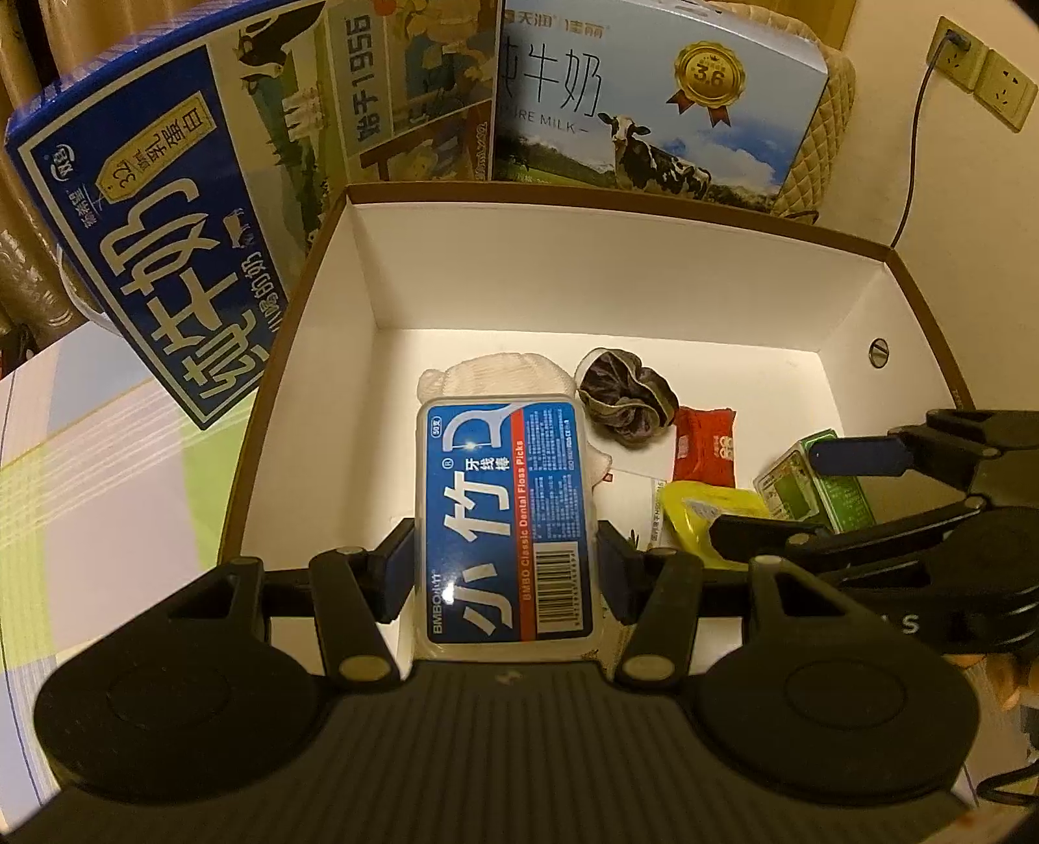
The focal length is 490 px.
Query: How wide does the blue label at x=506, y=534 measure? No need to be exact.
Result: Approximately 5 cm.
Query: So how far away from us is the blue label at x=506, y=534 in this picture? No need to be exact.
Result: I'd estimate 13 cm.
